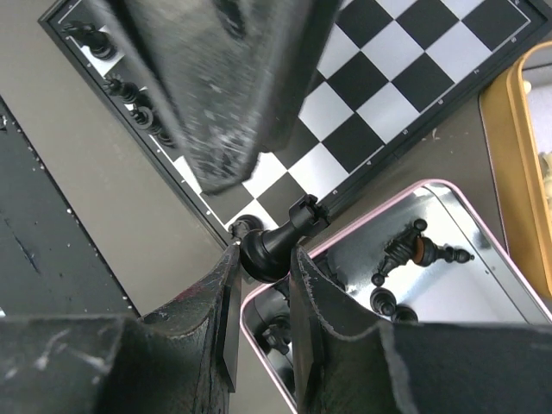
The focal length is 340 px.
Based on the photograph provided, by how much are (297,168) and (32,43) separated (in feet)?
0.993

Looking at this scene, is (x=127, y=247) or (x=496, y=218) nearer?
(x=496, y=218)

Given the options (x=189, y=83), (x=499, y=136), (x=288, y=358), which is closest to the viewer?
(x=189, y=83)

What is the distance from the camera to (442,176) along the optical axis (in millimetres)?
281

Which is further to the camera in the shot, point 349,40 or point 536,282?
point 349,40

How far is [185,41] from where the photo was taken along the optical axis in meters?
0.071

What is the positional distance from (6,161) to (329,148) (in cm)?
32.2

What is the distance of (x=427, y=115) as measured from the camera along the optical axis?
0.264m

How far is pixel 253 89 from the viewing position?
73 mm

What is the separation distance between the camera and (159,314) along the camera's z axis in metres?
0.078

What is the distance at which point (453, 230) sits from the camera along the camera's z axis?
10.84 inches

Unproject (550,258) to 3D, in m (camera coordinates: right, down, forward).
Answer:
(0.182, 0.032, 0.221)

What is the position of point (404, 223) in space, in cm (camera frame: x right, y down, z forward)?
(10.7, 1.2, 28.1)

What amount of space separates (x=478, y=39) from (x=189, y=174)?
10.08 inches

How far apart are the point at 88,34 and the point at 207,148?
0.275 metres

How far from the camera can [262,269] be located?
0.135 meters

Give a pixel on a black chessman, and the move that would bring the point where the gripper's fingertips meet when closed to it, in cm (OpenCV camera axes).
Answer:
(281,236), offset (0.6, -1.0, -1.6)

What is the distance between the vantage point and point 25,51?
1.114 feet
